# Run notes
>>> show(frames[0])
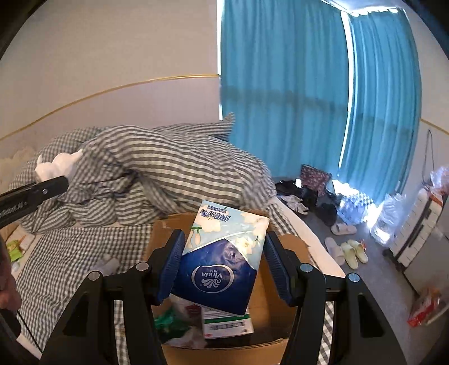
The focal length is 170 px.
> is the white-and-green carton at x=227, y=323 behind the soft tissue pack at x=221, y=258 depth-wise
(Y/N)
Y
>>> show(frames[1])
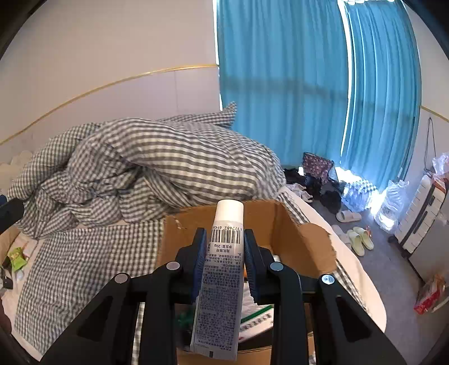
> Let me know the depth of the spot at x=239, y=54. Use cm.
110.1
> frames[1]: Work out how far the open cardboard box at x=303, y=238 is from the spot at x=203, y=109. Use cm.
123.7
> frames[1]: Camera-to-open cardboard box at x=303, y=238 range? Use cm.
26.4
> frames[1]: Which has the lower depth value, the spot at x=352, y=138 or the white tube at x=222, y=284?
white tube at x=222, y=284
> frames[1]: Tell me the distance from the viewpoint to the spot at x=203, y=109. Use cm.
124.4
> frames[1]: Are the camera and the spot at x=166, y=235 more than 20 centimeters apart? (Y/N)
Y
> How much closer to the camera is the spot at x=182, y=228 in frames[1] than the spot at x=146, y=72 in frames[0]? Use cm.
63.3
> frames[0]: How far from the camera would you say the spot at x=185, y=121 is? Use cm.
127.5
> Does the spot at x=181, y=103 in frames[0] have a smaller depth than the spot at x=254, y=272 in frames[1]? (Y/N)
N
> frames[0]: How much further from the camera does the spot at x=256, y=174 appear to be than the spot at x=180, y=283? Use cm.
37.9
